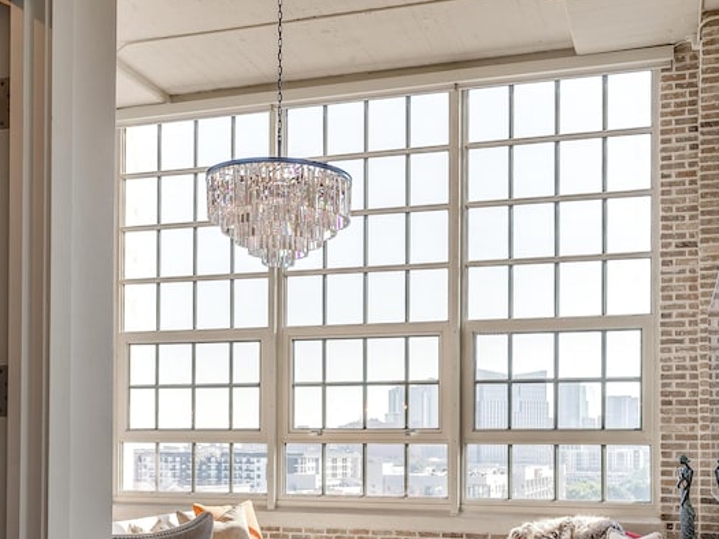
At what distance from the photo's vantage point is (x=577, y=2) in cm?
544

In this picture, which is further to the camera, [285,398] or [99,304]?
[285,398]

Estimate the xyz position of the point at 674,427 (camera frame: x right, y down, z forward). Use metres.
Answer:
(1.95, 0.98, 6.02)

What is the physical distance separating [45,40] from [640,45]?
475 cm

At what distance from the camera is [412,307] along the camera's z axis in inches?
267

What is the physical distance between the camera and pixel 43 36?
2.27 meters

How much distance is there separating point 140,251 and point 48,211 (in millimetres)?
5397

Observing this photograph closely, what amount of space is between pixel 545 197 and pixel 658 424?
1.64 meters

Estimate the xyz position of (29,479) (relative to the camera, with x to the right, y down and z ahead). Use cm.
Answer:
(-73, 47, 216)

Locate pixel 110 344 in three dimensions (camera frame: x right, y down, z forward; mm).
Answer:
(-642, 192, 2503)

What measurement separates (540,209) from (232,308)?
7.73 ft

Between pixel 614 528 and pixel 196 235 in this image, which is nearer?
pixel 614 528

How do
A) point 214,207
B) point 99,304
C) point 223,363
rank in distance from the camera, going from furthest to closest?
point 223,363, point 214,207, point 99,304

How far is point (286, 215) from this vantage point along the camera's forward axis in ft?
16.2

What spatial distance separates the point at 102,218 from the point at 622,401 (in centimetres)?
457

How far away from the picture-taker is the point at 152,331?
290 inches

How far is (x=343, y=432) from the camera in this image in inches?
269

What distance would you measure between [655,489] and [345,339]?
2.28m

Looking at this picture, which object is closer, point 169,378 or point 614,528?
point 614,528

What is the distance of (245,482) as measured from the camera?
7008 millimetres

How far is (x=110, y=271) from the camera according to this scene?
2510 millimetres

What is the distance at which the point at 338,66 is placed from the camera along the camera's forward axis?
6.83 m

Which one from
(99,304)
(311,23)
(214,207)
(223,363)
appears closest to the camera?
(99,304)
